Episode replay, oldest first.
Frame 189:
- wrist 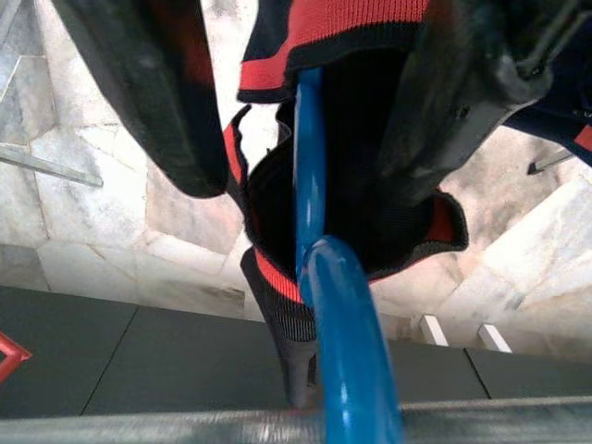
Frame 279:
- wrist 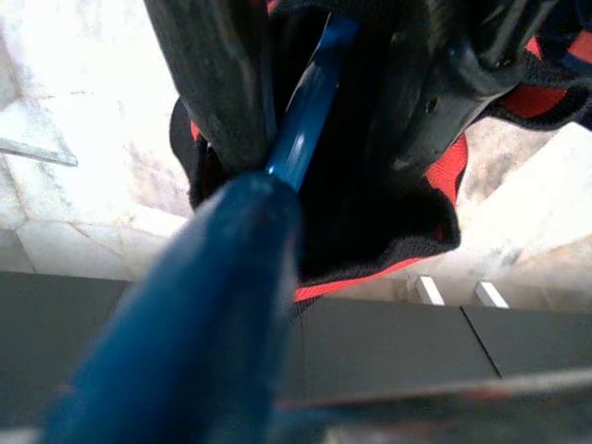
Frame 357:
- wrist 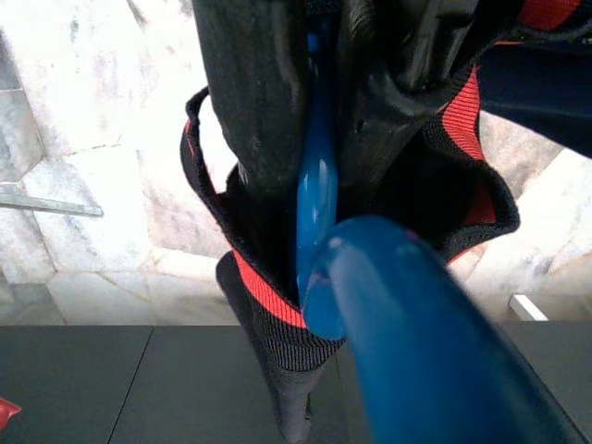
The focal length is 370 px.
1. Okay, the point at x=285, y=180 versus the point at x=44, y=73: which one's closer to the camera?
The point at x=285, y=180
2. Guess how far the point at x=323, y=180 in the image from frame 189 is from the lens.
3.7 inches
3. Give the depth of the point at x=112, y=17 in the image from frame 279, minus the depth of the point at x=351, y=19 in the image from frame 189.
24.6 inches
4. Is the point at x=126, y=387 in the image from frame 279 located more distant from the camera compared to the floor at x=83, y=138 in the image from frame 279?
No
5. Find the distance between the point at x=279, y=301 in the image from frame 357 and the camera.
3.4 inches
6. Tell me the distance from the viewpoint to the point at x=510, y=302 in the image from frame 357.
41.5 inches
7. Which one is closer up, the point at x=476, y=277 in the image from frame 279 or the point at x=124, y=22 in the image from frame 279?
The point at x=124, y=22 in the image from frame 279
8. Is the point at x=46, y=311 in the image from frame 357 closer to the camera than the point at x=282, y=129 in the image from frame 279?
No
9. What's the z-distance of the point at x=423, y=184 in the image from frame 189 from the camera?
3.4 inches
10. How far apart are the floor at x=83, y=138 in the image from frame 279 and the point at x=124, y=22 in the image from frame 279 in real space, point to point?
10.8 inches
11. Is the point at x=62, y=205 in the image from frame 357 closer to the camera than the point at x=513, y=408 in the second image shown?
No
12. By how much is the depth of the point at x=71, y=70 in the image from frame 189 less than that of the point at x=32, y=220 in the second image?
5.6 inches
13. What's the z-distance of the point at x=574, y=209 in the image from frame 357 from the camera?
38.2 inches
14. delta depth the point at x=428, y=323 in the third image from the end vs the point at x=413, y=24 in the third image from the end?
37.9 inches
